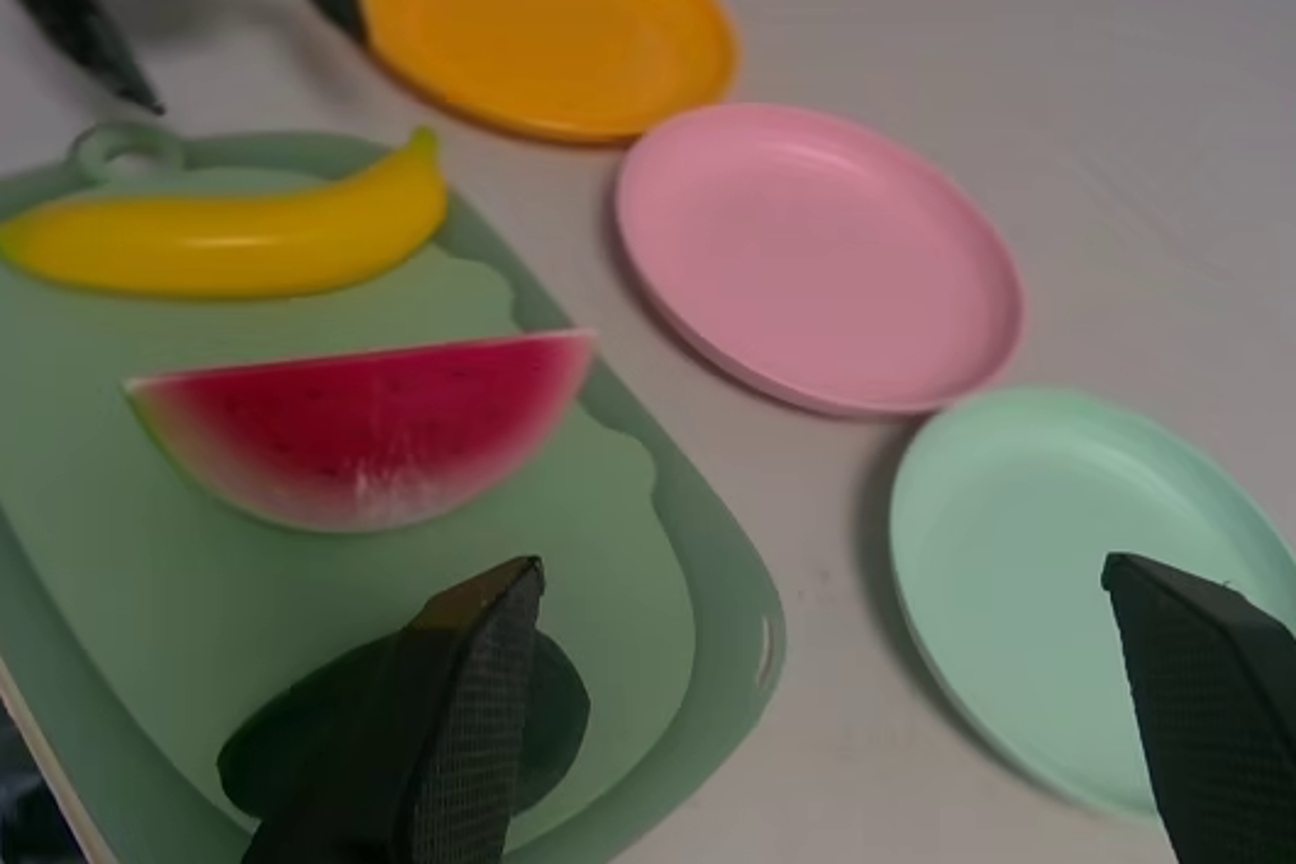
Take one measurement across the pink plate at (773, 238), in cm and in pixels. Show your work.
Actual size ≈ 20.0 cm
Endpoints: (624, 164), (1009, 356)
Size in pixels = √((1009 - 624)² + (356 - 164)²) = 430 px
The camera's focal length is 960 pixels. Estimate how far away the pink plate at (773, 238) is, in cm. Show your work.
Depth = focal length × actual size / size in pixels = 960 × 20.0 / 430 = 44.7 cm
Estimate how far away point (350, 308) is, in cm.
37.9
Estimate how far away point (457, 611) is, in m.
0.107
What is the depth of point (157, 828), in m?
0.270
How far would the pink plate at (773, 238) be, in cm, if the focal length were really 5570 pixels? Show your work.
Depth = focal length × actual size / size in pixels = 5570 × 20.0 / 430 = 259.1 cm
